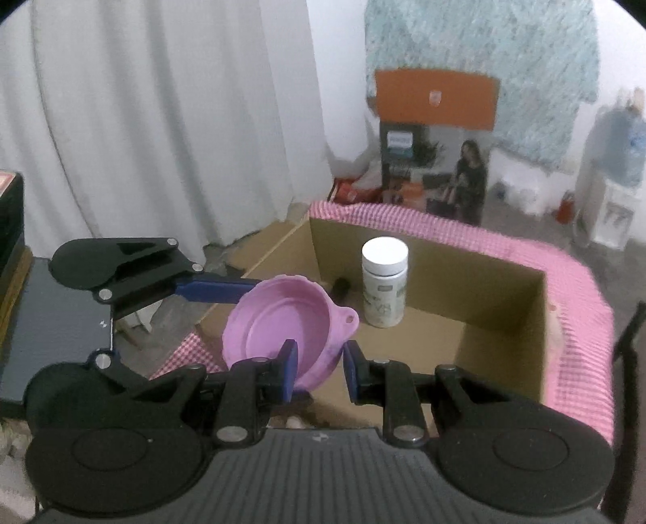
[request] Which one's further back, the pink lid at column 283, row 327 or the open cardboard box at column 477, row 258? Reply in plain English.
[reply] Probably the open cardboard box.
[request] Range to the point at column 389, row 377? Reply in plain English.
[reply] Looks like 0.090 m.
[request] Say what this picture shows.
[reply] A black gripper is holding a round pink item over an open cardboard box that contains a white bottle.
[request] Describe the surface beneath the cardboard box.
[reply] The box rests on a surface covered with a pink and white checked cloth.
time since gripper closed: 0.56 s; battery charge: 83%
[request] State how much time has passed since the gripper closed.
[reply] It has been 0.56 s since the gripper closed.
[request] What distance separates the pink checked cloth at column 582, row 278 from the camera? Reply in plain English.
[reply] The pink checked cloth at column 582, row 278 sits about 0.371 m away.
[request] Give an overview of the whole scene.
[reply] A black gripper holds a round pink silicone-like item with small tabs over an open cardboard box, which has a white bottle inside. The box sits on a pink checked cloth in a room with a pale curtain on the left. In the background are a box with a picture of a woman on it, a wall with a patchy blue area, and a large water bottle on a white stand.
